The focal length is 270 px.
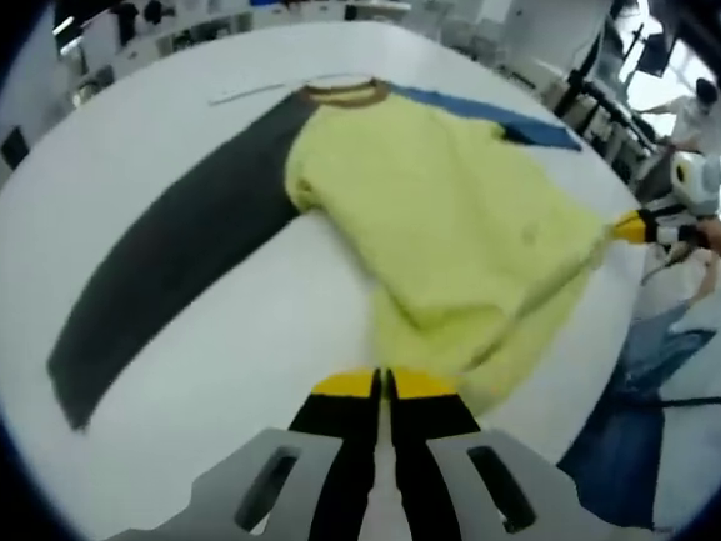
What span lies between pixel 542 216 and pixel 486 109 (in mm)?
262

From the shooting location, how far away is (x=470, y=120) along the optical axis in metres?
0.32

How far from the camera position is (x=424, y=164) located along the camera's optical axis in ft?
0.83

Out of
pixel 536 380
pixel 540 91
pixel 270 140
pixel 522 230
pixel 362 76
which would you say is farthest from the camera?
pixel 540 91

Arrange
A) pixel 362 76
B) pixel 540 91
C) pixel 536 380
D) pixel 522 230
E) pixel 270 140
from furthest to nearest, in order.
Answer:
pixel 540 91 → pixel 362 76 → pixel 270 140 → pixel 522 230 → pixel 536 380

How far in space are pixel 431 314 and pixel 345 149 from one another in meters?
0.18

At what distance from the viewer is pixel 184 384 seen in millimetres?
139

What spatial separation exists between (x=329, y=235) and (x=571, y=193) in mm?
361

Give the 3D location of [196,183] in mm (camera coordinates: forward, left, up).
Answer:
(217, 164, 83)

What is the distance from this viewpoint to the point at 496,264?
197 millimetres

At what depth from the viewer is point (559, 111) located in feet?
1.87

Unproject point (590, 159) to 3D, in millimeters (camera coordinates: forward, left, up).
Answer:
(383, -507, 241)

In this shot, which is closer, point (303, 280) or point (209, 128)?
point (303, 280)

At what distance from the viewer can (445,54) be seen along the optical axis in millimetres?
560

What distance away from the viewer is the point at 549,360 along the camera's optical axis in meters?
0.17

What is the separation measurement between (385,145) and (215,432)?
300 mm

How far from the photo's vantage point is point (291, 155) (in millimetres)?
243

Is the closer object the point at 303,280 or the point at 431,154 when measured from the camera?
the point at 303,280

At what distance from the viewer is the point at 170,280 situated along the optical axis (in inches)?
6.67

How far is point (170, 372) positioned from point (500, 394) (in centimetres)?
23.3

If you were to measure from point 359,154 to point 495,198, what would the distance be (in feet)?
0.49

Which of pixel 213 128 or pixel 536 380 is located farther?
pixel 213 128

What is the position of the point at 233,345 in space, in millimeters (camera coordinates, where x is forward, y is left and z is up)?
(158, 85, -50)
